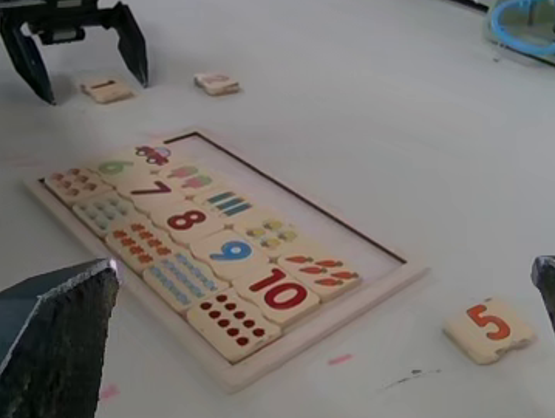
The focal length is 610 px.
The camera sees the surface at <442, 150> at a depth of 0.417 m.
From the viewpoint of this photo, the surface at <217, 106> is 0.463 m away.
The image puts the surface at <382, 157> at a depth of 0.407 m.
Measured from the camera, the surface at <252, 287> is 0.279 m away.
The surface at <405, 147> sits 0.419 m from the camera.
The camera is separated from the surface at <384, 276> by 0.297 m.
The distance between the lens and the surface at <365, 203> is 0.357 m.
